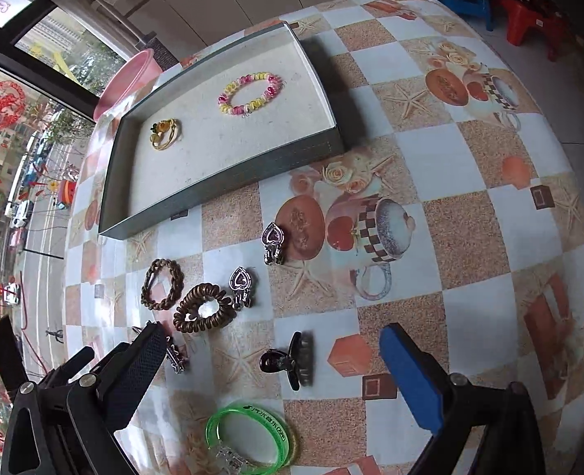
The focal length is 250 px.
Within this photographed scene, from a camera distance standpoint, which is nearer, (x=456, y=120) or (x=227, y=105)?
(x=456, y=120)

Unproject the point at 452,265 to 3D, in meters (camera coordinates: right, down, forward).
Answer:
(0.115, 0.018, 0.154)

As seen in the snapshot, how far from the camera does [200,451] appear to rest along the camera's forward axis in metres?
0.173

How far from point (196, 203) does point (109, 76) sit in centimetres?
148.6

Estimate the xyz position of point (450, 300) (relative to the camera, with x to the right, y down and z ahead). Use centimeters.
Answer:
(11.2, 4.1, 14.9)

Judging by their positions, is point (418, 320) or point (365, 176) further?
point (365, 176)

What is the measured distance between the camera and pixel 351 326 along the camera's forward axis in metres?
0.168

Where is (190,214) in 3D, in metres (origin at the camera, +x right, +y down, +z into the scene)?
(-0.102, -0.024, 0.243)

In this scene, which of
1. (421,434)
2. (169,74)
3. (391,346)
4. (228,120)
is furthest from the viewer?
(169,74)

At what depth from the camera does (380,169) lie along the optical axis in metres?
0.189

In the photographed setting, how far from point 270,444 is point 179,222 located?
23.0 cm

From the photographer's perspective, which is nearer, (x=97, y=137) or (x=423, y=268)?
(x=423, y=268)

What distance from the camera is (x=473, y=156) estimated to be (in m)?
0.163

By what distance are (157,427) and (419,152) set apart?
37.8 cm

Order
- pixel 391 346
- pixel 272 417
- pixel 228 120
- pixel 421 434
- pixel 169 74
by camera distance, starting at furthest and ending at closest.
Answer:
pixel 169 74, pixel 228 120, pixel 272 417, pixel 421 434, pixel 391 346

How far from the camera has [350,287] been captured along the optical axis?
176 millimetres

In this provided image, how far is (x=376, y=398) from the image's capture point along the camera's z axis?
147 mm

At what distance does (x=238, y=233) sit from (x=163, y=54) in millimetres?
1332

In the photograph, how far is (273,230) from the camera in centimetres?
20.2

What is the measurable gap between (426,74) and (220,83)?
0.818ft

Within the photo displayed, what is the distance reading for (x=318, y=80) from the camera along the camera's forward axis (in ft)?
0.622

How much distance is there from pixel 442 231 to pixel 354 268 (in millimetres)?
73

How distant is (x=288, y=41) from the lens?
0.263 meters
